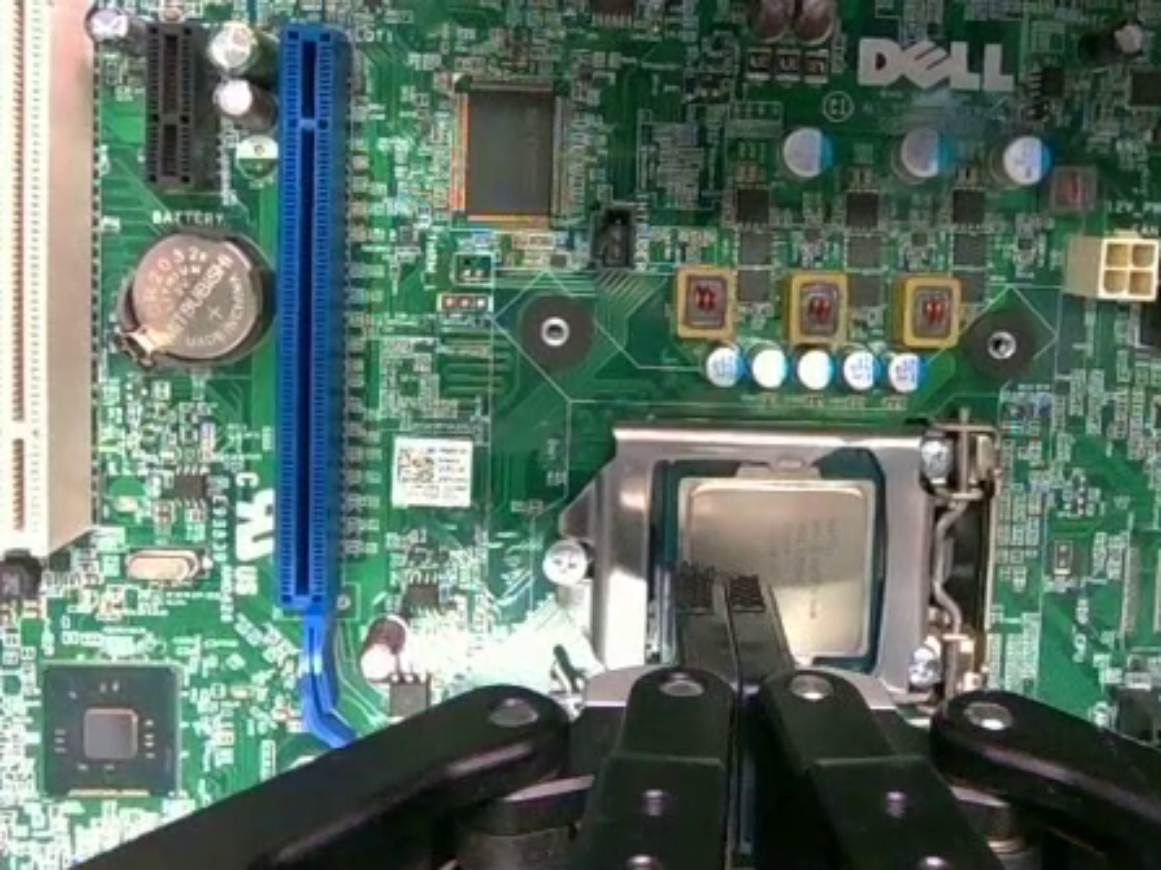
Would the coin battery at (190,297) have to move rightward in the image to sit directly above or below the cpu?

yes

On a mirror-reversed display of this view, which side of the coin battery at (190,297) would the cpu show up on, right or left?

left

If the robot must leave behind whichever item appears nearer the top of the photo, which of the coin battery at (190,297) or the cpu does it take?

the cpu

